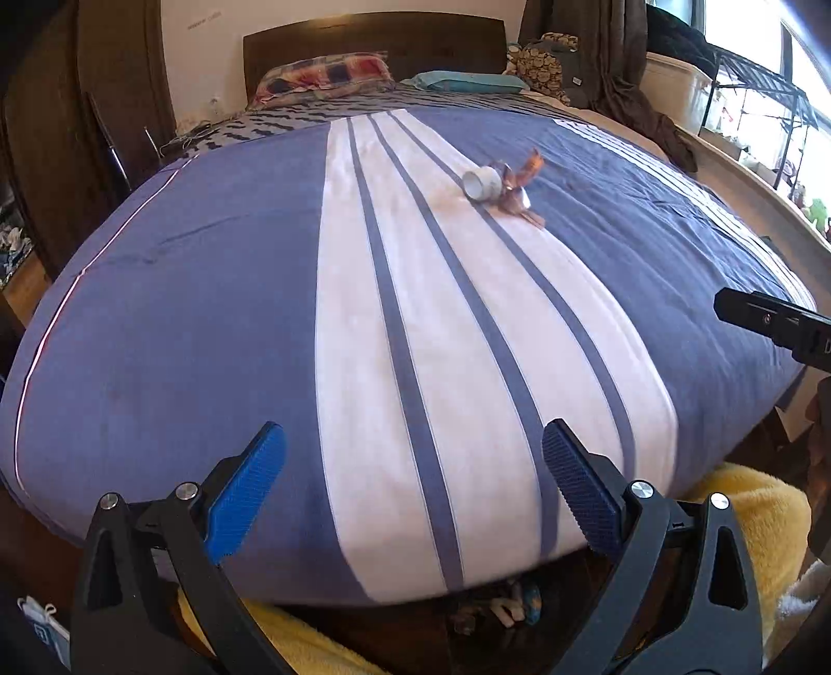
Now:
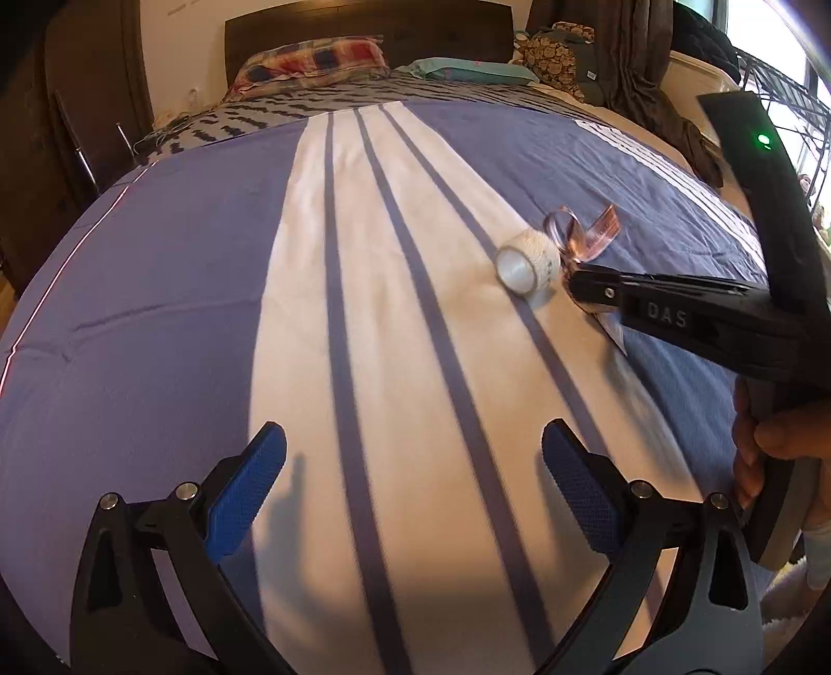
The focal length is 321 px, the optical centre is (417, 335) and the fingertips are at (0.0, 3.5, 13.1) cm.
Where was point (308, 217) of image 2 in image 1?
[344, 176]
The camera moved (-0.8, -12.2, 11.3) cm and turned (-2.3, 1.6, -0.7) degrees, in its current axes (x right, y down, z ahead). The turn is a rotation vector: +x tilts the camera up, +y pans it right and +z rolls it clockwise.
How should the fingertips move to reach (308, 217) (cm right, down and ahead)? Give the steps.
In image 1: (344, 176)
Lens distortion: too large to triangulate
Depth: about 24.9 cm
Right of the camera: about -9.3 cm
Down from the camera: about -10.0 cm
Offset = (right, down, depth) - fingertips = (-9.3, -10.0, 24.9) - (0.0, 3.5, 13.1) = (-9.3, -13.5, 11.8) cm
Is that point where the fingertips would close? no
